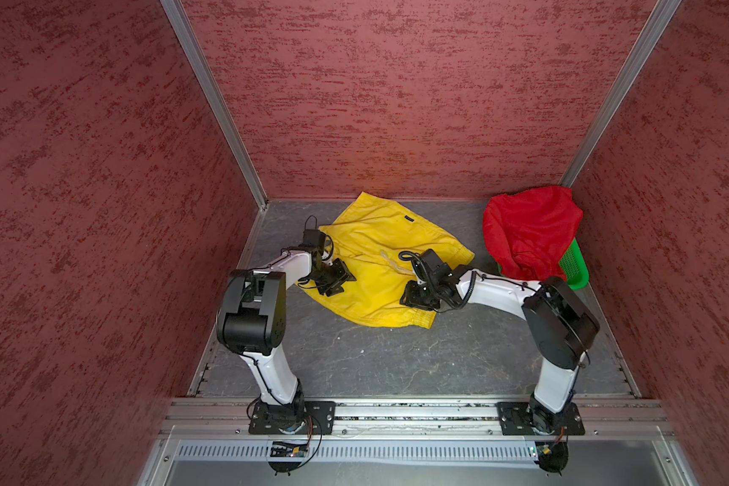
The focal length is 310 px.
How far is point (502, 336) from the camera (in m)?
0.89
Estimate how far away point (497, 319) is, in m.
0.93
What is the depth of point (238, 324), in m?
0.50
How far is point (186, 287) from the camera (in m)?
0.82
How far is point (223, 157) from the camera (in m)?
1.01
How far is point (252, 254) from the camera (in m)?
1.10
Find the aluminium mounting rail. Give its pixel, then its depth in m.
(608, 418), 0.771 m
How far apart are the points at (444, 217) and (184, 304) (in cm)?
87.6
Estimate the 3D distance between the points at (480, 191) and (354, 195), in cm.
50.8
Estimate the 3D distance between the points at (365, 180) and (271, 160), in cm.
35.2
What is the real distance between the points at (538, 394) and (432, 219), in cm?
66.8
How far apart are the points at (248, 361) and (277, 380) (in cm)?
8.0
